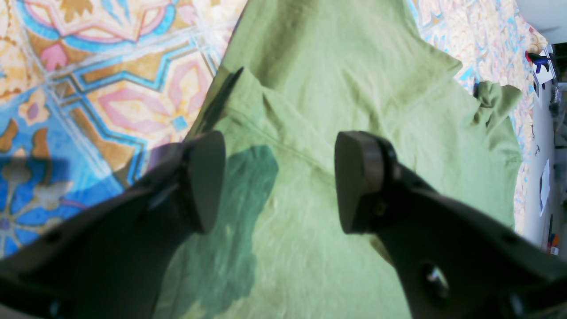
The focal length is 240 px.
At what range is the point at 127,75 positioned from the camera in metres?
0.128

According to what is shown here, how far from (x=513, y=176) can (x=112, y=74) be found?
70.6cm

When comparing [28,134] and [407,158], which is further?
[407,158]

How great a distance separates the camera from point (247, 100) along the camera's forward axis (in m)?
0.169

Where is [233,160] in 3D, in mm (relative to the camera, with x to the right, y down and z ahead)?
(-37, -1, 162)

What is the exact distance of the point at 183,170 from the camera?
80 mm

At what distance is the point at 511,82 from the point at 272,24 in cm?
68.6

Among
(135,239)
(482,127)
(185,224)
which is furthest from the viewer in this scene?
(482,127)

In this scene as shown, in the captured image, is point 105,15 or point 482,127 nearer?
point 105,15

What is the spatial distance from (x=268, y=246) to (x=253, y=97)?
0.110 m

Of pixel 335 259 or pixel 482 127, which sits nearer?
pixel 335 259

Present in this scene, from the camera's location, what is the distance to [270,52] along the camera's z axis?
0.177m

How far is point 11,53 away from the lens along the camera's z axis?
10.4cm

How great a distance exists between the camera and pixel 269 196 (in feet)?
0.591

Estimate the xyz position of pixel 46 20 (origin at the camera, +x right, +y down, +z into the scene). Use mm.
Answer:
(-113, -66, 110)

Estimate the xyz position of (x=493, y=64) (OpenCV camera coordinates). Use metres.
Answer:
(0.422, -0.200, 0.487)

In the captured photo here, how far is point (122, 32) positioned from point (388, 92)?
24.2 centimetres

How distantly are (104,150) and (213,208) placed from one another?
70 millimetres

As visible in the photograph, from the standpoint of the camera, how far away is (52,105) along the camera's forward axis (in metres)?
0.112

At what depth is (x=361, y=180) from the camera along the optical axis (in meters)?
0.081

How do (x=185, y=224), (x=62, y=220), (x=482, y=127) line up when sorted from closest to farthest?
1. (x=185, y=224)
2. (x=62, y=220)
3. (x=482, y=127)

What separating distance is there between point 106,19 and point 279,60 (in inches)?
4.16

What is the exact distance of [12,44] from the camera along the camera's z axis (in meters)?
0.104
